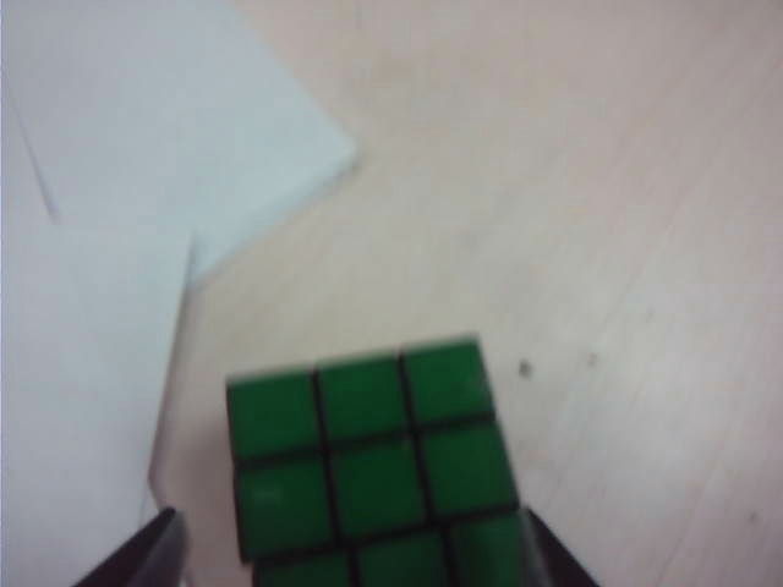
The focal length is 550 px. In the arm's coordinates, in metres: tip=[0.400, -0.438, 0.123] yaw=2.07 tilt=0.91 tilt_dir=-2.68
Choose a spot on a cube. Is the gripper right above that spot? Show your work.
Cube: at (362, 390)
Going straight down, the gripper lands at: (350, 519)
Offset right in the picture ≈ 0.001 m
Offset up in the picture ≈ 0.025 m
Picture right, in the arm's axes = (cos(yaw), sin(yaw)) = (cos(2.07), sin(2.07)) = (-0.479, 0.878)
Picture up, in the arm's axes = (-sin(yaw), cos(yaw)) = (-0.878, -0.479)
Move = offset right * picture right + offset up * picture up = 0.001 * (-0.479, 0.878) + 0.025 * (-0.878, -0.479) = (-0.022, -0.011) m
Goal = tip + move = (0.400, -0.438) + (-0.022, -0.011) = (0.378, -0.449) m
Length of the move = sqrt((-0.022)^2 + (-0.011)^2) = 0.025 m
Lined up (within 0.02 m)? 0.025 >= 0.02, so no
